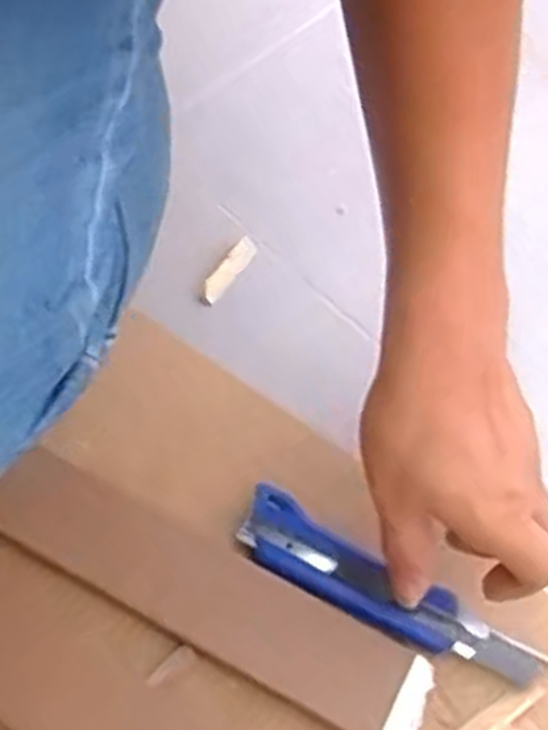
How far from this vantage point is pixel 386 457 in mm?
463

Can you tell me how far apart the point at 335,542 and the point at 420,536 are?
0.303 feet

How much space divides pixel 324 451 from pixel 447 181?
9.19 inches

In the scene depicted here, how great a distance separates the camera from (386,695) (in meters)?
0.54

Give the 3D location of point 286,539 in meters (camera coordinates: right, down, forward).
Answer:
(0.007, 0.095, 0.575)

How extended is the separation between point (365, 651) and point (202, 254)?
27.1 cm

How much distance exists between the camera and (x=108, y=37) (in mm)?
357

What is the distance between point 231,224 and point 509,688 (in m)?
0.33

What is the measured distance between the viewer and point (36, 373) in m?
0.35

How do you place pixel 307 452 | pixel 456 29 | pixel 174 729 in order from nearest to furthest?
pixel 456 29 → pixel 174 729 → pixel 307 452

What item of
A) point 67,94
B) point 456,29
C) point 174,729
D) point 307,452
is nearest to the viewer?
point 67,94

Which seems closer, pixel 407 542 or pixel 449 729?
pixel 407 542

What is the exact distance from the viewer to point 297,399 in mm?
636

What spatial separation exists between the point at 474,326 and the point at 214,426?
21.4 cm

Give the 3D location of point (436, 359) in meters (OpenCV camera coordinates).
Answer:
(0.071, -0.003, 0.444)

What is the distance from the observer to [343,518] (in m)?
0.58

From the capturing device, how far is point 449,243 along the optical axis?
0.42m

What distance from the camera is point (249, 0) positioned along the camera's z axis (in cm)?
89.7

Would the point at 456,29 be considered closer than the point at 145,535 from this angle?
Yes

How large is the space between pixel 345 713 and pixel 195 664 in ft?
0.27

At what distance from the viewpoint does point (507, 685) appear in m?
0.55

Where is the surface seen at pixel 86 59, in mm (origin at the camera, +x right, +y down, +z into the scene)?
(-64, -104, 348)

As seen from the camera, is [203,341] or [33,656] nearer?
[33,656]
